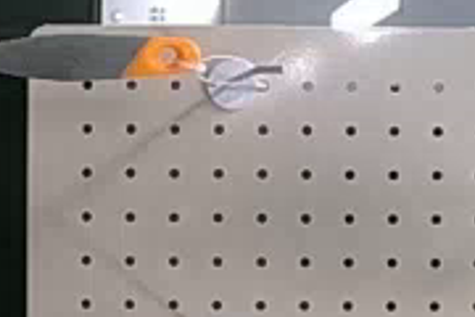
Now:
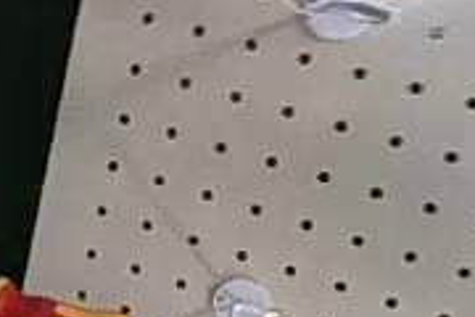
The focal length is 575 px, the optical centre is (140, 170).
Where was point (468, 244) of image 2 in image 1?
[386, 238]
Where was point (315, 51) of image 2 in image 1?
[225, 121]
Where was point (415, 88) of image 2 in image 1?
[306, 130]
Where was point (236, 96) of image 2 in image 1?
[174, 172]
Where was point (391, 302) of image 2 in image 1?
[348, 305]
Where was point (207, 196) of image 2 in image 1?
[173, 262]
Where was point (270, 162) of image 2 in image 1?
[217, 218]
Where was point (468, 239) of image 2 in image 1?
[384, 234]
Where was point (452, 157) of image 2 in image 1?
[350, 174]
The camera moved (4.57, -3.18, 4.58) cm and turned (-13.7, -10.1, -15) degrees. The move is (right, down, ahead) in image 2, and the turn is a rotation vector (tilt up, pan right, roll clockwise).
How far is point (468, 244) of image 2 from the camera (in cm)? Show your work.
Same point in image 1: (386, 238)
Lens distortion: small
Corrected for the turn = (386, 238) rotated by (13.7, 10.1, 15) degrees = (501, 182)
Parallax in y = 182 - 244 = -62 px
Pixels from centre = 182 - 170 = 12 px
Depth = (focal length * move down - pixels from centre * move ahead) / parallax = (575 * (-3.18) - 12 * 4.58) / (-62) = (-1828.5 - 54.96) / (-62) = -1883.46 / (-62) = 30.4 cm
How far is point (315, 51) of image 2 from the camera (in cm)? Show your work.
Same point in image 1: (225, 121)
Lens distortion: small
Corrected for the turn = (225, 121) rotated by (13.7, 10.1, 15) degrees = (368, 13)
Parallax in x = 368 - 315 = 53 px
Pixels from centre = 368 - 140 = 228 px
Depth = (focal length * move right - pixels from centre * move ahead) / parallax = (575 * 4.57 - 228 * 4.58) / 53 = (2627.75 - 1044.24) / 53 = 1583.51 / 53 = 29.9 cm
